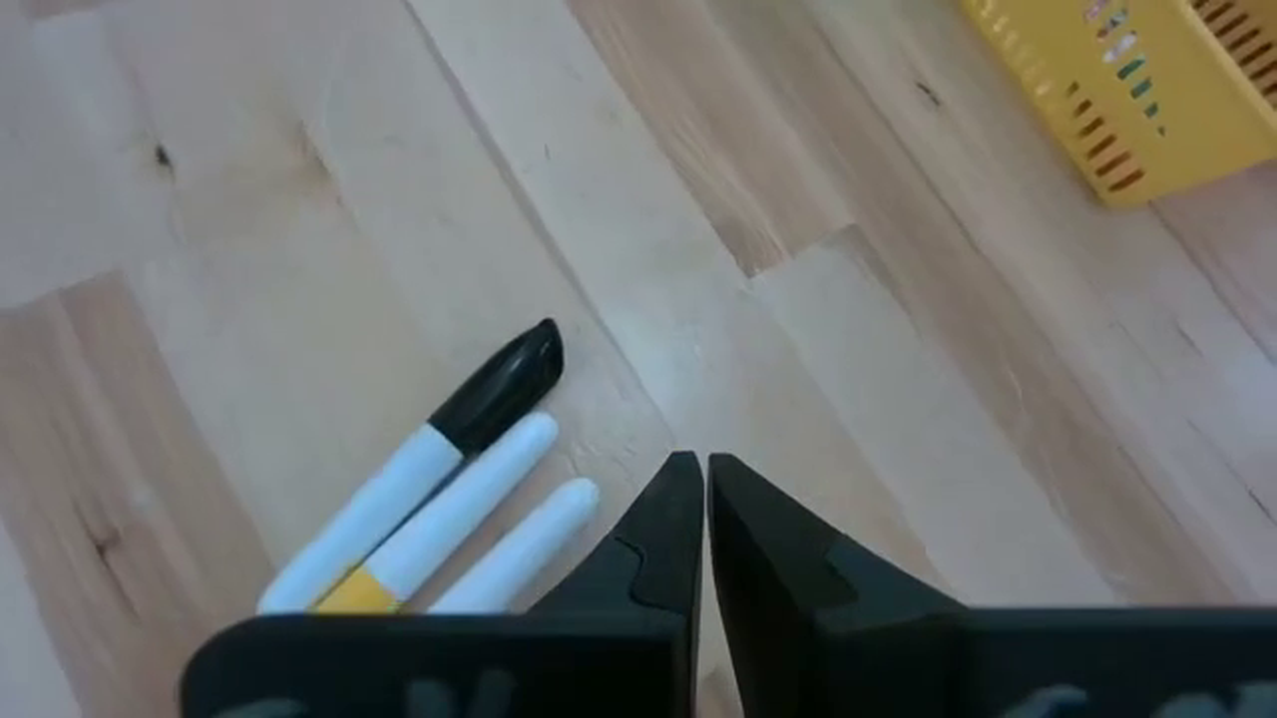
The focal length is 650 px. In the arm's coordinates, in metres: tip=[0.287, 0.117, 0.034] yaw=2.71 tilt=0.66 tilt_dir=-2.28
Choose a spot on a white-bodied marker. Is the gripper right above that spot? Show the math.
White-bodied marker: pixel (406, 561)
Where the gripper would land: (635, 494)
Gap right in the picture ~ -0.052 m
Gap up in the picture ~ -0.016 m
Picture right, in the arm's axes = (cos(yaw), sin(yaw)) = (cos(2.71), sin(2.71)) = (-0.908, 0.418)
Picture up, in the arm's axes = (-sin(yaw), cos(yaw)) = (-0.418, -0.908)
Move = gap right * picture right + gap up * picture up = -0.052 * (-0.908, 0.418) + (-0.016) * (-0.418, -0.908) = (0.054, -0.007) m
Goal = tip + move = (0.287, 0.117) + (0.054, -0.007) = (0.341, 0.110) m
Distance to move = sqrt(0.054**2 + (-0.007)**2) = 0.054 m
Lined up (within 0.02 m)? 0.054 >= 0.02, so no
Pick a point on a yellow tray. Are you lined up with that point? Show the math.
Yellow tray: pixel (1146, 72)
Where the gripper would land: (635, 494)
Gap right in the picture ~ 0.147 m
Gap up in the picture ~ 0.124 m
Picture right, in the arm's axes = (cos(yaw), sin(yaw)) = (cos(2.71), sin(2.71)) = (-0.908, 0.418)
Picture up, in the arm's axes = (-sin(yaw), cos(yaw)) = (-0.418, -0.908)
Move = gap right * picture right + gap up * picture up = 0.147 * (-0.908, 0.418) + 0.124 * (-0.418, -0.908) = (-0.185, -0.051) m
Goal = tip + move = (0.287, 0.117) + (-0.185, -0.051) = (0.102, 0.066) m
Distance to move = sqrt((-0.185)**2 + (-0.051)**2) = 0.192 m
Lined up (within 0.02 m)? 0.192 >= 0.02, so no
